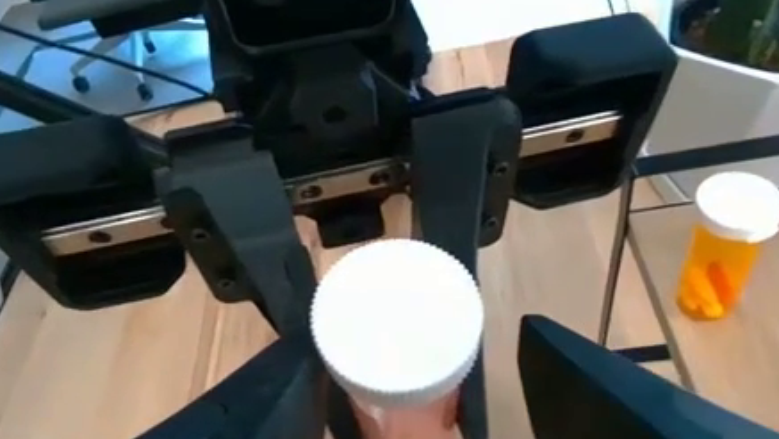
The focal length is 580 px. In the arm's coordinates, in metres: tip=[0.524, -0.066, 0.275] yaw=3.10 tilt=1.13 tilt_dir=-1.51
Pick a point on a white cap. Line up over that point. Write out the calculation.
White cap: pixel (396, 302)
Going straight down, the gripper lands at: (434, 338)
Offset right in the picture ≈ -0.005 m
Offset up in the picture ≈ -0.002 m
Picture right, in the arm's axes = (cos(yaw), sin(yaw)) = (cos(3.10), sin(3.10)) = (-0.999, 0.042)
Picture up, in the arm's axes = (-sin(yaw), cos(yaw)) = (-0.042, -0.999)
Move = offset right · picture right + offset up · picture up = -0.005 · (-0.999, 0.042) + (-0.002) · (-0.042, -0.999) = (0.005, 0.002) m
Goal = tip + move = (0.524, -0.066) + (0.005, 0.002) = (0.529, -0.064) m
Distance to move = √(0.005² + 0.002²) = 0.005 m
Lined up to begin with (within 0.02 m)? 0.005 < 0.02, so yes
